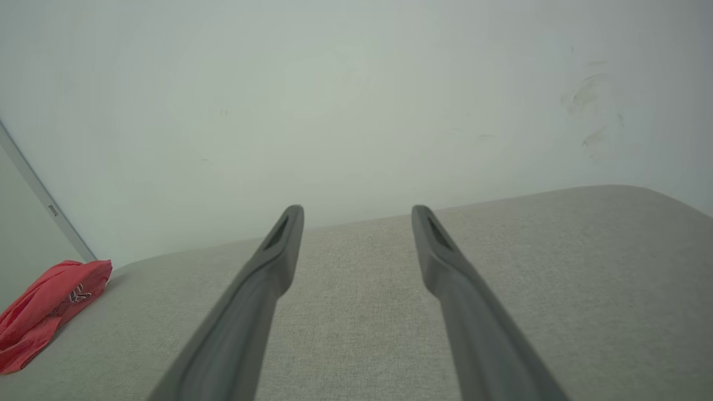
**Question:** The surface at (316,195) is how far from the camera? In inches, please. Answer in JSON.
**Answer:** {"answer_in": 26.7}

**Question:** In this image, which is closer: the surface at (233,342) or the surface at (580,241)? Answer in JSON.
**Answer:** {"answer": "surface at (233,342)"}

**Question:** Can you estimate how far the surface at (316,195) is from the surface at (559,282)? In inches, please. Answer in JSON.
**Answer:** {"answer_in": 20.4}

**Question:** Could you estimate how far the surface at (458,324) is from the camera? In inches, please. Answer in JSON.
**Answer:** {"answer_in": 2.7}

